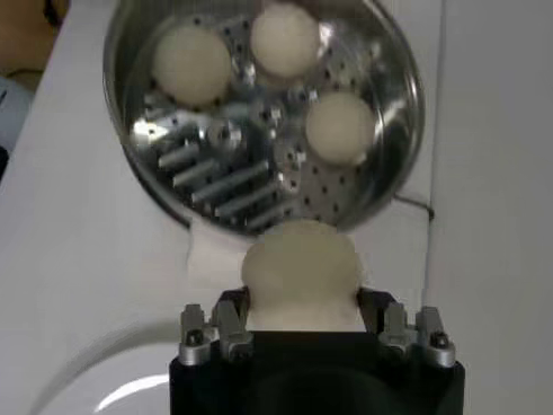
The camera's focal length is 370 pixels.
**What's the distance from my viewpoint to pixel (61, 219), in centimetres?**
46.9 cm

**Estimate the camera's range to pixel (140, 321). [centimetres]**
46.0 cm

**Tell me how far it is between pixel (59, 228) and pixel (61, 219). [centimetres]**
1.2 cm

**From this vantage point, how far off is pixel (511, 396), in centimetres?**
54.4 cm

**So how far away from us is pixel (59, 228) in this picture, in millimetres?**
465 mm

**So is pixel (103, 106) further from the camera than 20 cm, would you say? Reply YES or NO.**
YES

